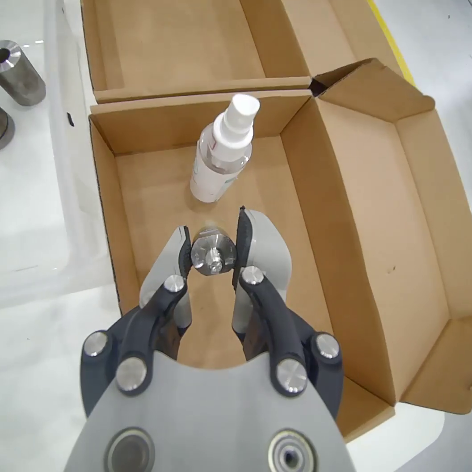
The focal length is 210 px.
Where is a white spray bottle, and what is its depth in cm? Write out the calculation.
Pixel: (222, 153)
Edges: (197, 143), (251, 153)
Apparent size = √((251 − 197)² + (153 − 143)²) = 55 px
Actual size ≈ 4.0 cm
Distance = focal length × actual size ÷ apparent size = 210 × 4.0 ÷ 55 = 15.3 cm
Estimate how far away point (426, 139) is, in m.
0.295
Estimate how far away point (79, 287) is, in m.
0.208
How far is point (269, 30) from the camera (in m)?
0.251
